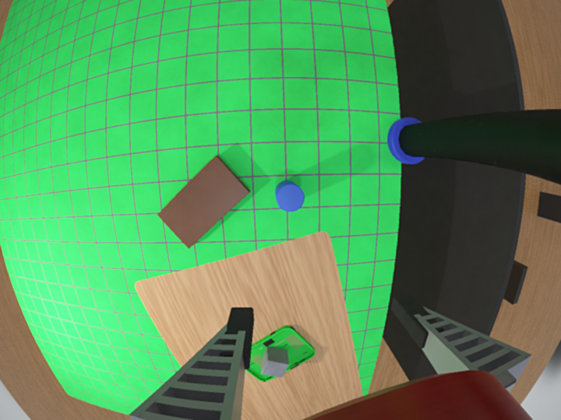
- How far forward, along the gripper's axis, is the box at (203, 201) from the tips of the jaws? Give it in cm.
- I'd say 33.0 centimeters.
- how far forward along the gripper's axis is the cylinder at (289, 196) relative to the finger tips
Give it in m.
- Around 0.286 meters to go.
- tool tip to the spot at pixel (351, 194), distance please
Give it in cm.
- About 37.8 centimeters from the spot at pixel (351, 194).
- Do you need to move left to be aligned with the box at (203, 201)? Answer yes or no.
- Yes
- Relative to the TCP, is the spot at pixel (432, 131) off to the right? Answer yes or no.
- Yes
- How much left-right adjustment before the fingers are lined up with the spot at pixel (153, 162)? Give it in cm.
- It's 24.6 centimeters left.
